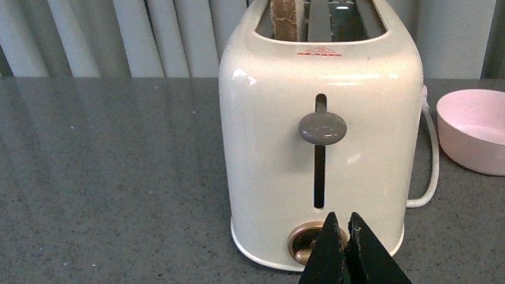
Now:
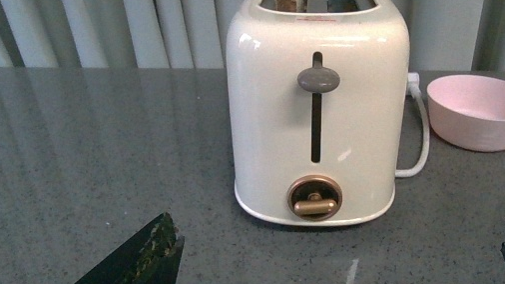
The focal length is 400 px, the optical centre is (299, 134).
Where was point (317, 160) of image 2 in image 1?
[321, 206]
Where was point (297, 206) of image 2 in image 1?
[299, 255]
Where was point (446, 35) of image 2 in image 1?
[455, 41]
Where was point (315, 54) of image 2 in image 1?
[319, 96]
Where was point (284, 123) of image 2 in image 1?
[285, 168]
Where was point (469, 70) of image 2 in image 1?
[479, 78]
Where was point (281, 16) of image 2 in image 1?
[280, 47]
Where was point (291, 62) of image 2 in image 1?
[292, 103]
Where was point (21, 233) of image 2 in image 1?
[0, 278]
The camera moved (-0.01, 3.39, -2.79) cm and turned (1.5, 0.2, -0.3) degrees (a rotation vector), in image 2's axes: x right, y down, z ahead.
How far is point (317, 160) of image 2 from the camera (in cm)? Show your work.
Match in image 1: (321, 206)
Lens distortion: small
Without the rotation = (321, 206) rotated by (-1.5, -0.2, 0.3) degrees = (319, 217)
Disparity in y = 217 − 160 = 57 px
Pixels from centre = 217 − 134 = 83 px
Depth = (focal length × move down − pixels from centre × move ahead) ÷ disparity = (400 × 3.39 − 83 × (-2.79)) ÷ 57 = (1356 − (-231.57)) ÷ 57 = 1587.57 ÷ 57 = 27.9 cm
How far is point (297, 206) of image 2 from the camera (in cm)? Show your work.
Match in image 1: (299, 255)
Lens distortion: small
Without the rotation = (299, 255) rotated by (-1.5, -0.2, 0.3) degrees = (297, 267)
Disparity in y = 267 − 206 = 61 px
Pixels from centre = 267 − 134 = 133 px
Depth = (focal length × move down − pixels from centre × move ahead) ÷ disparity = (400 × 3.39 − 133 × (-2.79)) ÷ 61 = (1356 − (-371.07)) ÷ 61 = 1727.07 ÷ 61 = 28.3 cm
